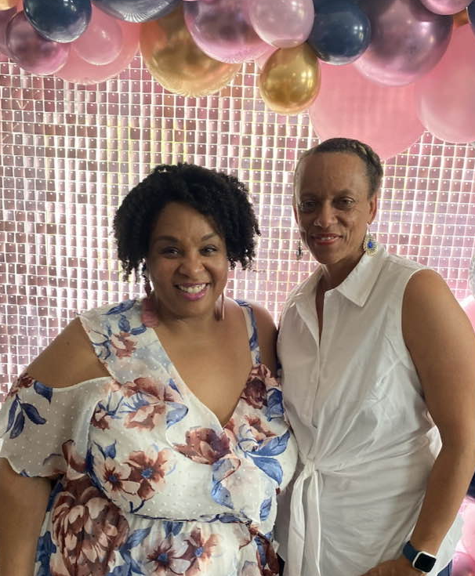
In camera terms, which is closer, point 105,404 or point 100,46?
point 105,404

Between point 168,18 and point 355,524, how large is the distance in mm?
1098

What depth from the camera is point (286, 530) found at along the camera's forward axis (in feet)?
4.32

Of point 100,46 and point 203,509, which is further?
point 100,46

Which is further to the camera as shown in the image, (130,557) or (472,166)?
(472,166)

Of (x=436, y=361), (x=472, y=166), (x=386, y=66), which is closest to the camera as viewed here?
(x=436, y=361)

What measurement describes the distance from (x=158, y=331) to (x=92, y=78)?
682 millimetres

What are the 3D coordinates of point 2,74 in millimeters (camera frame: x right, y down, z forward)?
(-721, -654, 2090)

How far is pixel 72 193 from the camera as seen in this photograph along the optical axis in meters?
2.14

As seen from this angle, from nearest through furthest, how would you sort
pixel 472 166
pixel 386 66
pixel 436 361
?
pixel 436 361 → pixel 386 66 → pixel 472 166

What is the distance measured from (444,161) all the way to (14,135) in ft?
4.40

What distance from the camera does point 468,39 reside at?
136cm

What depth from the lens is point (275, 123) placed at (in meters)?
2.07

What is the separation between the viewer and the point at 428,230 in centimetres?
209

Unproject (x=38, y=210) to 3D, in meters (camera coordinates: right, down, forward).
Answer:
(-0.64, -0.25, 2.16)

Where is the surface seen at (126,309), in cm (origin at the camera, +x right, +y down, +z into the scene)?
(-22, 4, 133)

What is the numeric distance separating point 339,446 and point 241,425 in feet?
0.64

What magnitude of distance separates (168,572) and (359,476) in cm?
40

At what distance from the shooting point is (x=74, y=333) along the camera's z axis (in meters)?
1.26

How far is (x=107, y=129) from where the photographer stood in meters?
2.09

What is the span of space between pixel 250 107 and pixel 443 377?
1.21m

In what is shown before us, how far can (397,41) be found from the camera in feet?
4.28

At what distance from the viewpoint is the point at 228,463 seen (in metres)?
1.22
